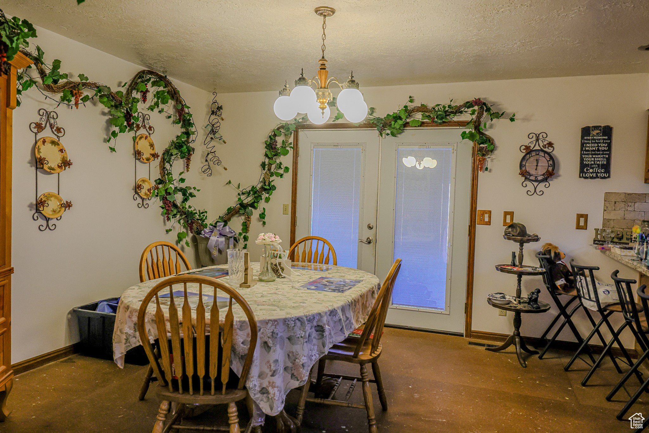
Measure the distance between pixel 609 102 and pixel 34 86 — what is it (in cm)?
417

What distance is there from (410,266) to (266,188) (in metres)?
1.58

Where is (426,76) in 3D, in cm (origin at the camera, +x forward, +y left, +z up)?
(369, -85, 117)

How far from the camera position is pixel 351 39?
2.87 metres

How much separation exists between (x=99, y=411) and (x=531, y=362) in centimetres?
291

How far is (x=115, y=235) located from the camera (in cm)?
350

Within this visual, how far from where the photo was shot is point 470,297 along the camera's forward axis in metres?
3.85

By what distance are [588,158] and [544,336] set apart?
1.48 meters

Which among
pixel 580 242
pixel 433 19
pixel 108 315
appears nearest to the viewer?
pixel 433 19

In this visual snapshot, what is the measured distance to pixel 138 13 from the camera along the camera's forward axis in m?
2.55

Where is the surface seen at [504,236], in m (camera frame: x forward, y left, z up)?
(3.61, -1.47, -0.17)

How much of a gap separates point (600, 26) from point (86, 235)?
361 cm

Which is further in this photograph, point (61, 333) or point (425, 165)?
point (425, 165)

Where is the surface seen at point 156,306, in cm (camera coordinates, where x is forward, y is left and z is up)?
(174, 66, -35)

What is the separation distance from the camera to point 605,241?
3494mm

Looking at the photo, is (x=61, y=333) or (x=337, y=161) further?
(x=337, y=161)

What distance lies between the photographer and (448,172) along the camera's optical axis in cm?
391

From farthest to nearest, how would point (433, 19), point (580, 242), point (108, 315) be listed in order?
point (580, 242), point (108, 315), point (433, 19)

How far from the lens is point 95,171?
3.29m

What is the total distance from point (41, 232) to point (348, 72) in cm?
255

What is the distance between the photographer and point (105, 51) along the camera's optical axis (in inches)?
130

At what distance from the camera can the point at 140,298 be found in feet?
6.56
